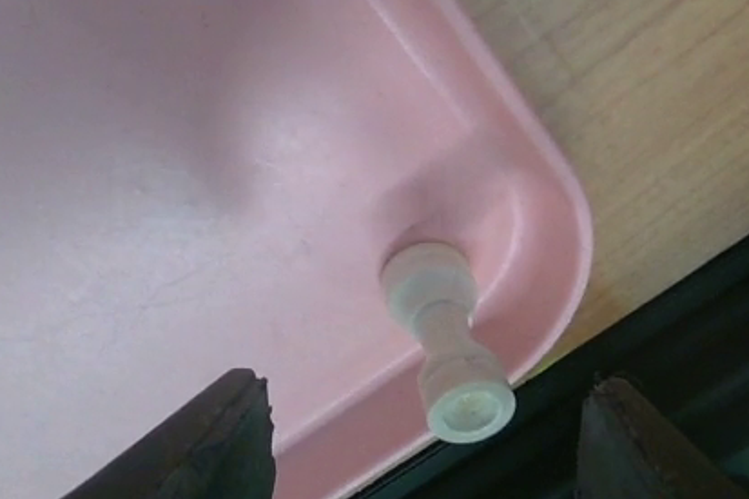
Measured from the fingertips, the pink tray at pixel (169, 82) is 2.3 inches away.
